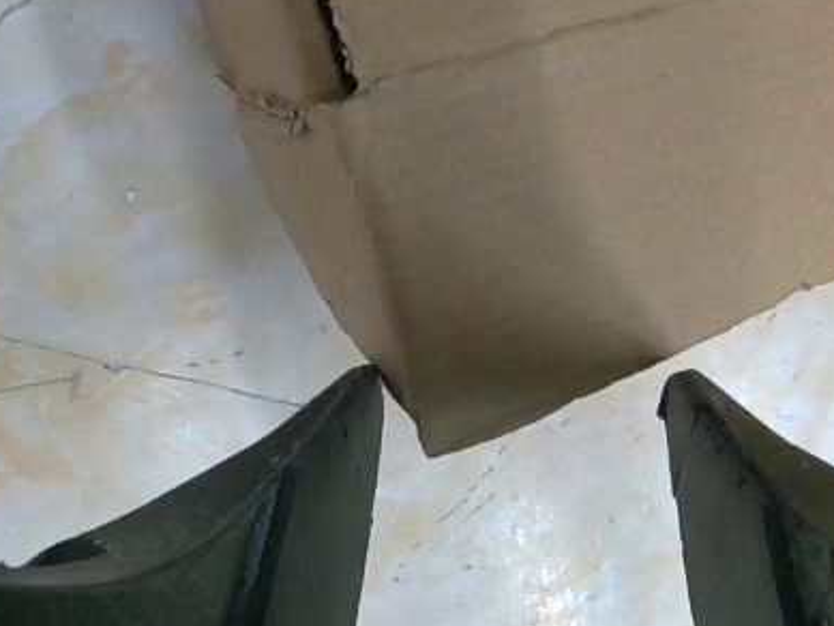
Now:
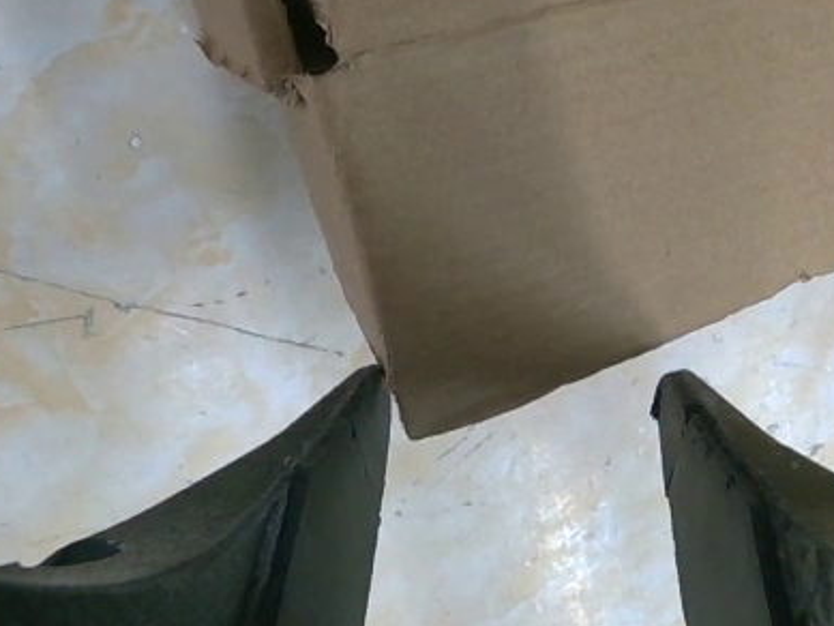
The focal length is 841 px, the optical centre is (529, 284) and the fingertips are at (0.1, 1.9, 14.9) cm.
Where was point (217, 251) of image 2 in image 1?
[214, 309]
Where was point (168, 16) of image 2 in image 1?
[171, 63]
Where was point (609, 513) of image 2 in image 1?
[612, 574]
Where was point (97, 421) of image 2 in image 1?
[81, 489]
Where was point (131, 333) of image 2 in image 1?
[121, 395]
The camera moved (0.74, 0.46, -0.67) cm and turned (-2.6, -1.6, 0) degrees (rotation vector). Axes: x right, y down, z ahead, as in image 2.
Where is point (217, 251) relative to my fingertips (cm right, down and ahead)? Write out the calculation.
Match in image 1: (214, 309)
Lens distortion: small
Without the rotation = (214, 309) rotated by (2.6, 1.6, 0) degrees = (241, 271)
Parallax in x = 241 - 217 = 24 px
Pixels from centre = 241 - 529 = -288 px
Depth = (focal length * move right - pixels from centre * move ahead) / parallax = (841 * 0.74 - (-288) * (-0.67)) / 24 = (622.34 - 192.96) / 24 = 429.38 / 24 = 17.9 cm
Right of the camera = (x - centre x) * depth / focal length = (217 - 529) * 17.9 / 841 = -6.6 cm
Down from the camera = (y - centre y) * depth / focal length = (251 - 284) * 17.9 / 841 = -0.7 cm
From the fingertips = (right, down, depth) - fingertips = (-6.6, -0.7, 17.9) - (0.1, 1.9, 14.9) = (-6.7, -2.6, 3.0) cm
Is that point where the fingertips would close? no
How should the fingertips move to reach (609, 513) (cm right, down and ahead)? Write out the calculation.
Match in image 1: (612, 574)
Lens distortion: small
Without the rotation = (612, 574) rotated by (2.6, 1.6, 0) degrees = (634, 533)
Parallax in x = 634 - 609 = 25 px
Pixels from centre = 634 - 529 = 105 px
Depth = (focal length * move right - pixels from centre * move ahead) / parallax = (841 * 0.74 - 105 * (-0.67)) / 25 = (622.34 - (-70.35)) / 25 = 692.69 / 25 = 27.7 cm
Right of the camera = (x - centre x) * depth / focal length = (609 - 529) * 27.7 / 841 = 2.6 cm
Down from the camera = (y - centre y) * depth / focal length = (513 - 284) * 27.7 / 841 = 7.5 cm
From the fingertips = (right, down, depth) - fingertips = (2.6, 7.5, 27.7) - (0.1, 1.9, 14.9) = (2.5, 5.6, 12.8) cm
Is that point where the fingertips would close? no
